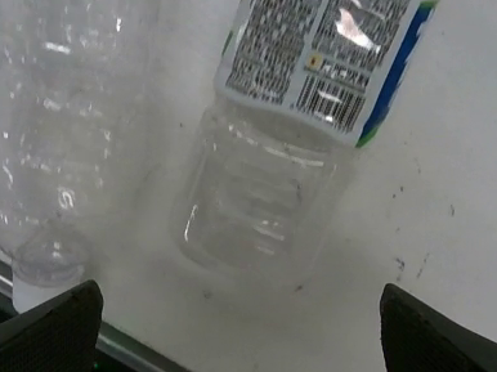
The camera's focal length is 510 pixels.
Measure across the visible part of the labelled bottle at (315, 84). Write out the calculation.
Actual span ≈ 6.1 cm
Edge pixels: (225, 46), (385, 114)
Span in pixels = √((385 − 225)² + (114 − 46)²) = 174 px
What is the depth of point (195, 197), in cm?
25.7
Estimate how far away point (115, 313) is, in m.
0.288
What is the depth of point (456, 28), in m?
0.219
